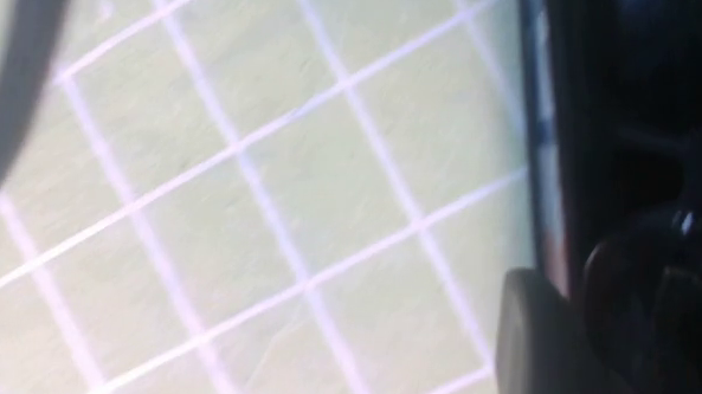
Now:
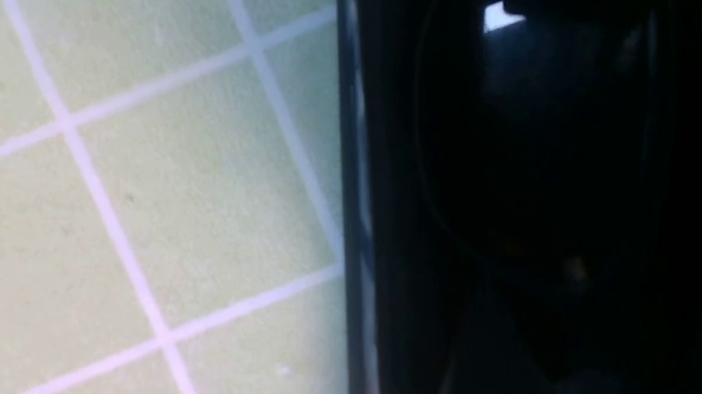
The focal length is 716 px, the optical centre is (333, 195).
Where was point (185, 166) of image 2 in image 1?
[426, 104]
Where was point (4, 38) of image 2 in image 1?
[302, 33]
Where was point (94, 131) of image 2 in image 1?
[364, 88]
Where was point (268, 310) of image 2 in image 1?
[491, 199]
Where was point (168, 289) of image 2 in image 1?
[420, 190]
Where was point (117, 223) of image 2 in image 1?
[383, 148]
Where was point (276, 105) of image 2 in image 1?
[486, 55]
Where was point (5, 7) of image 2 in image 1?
[301, 13]
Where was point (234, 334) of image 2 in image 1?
[468, 217]
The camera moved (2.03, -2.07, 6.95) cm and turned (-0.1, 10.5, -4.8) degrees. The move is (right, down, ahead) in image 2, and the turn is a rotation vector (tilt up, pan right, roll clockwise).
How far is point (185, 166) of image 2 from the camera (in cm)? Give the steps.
Same point in image 1: (426, 104)
Lens distortion: small
Without the rotation = (426, 104) rotated by (0.1, -10.5, 4.8) degrees = (302, 106)
Shift in x = 302 − 185 = 117 px
Pixels from centre = 302 − 333 = -31 px
Depth = (focal length × move right − pixels from centre × move ahead) ÷ shift = (716 × 2.03 − (-31) × 6.95) ÷ 117 = (1453.48 − (-215.45)) ÷ 117 = 1668.93 ÷ 117 = 14.3 cm
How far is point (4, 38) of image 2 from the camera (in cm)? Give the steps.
Same point in image 1: (302, 33)
Lens distortion: small
Without the rotation = (302, 33) rotated by (0.1, -10.5, 4.8) degrees = (182, 20)
Shift in x = 182 − 4 = 178 px
Pixels from centre = 182 − 333 = -151 px
Depth = (focal length × move right − pixels from centre × move ahead) ÷ shift = (716 × 2.03 − (-151) × 6.95) ÷ 178 = (1453.48 − (-1049.45)) ÷ 178 = 2502.93 ÷ 178 = 14.1 cm
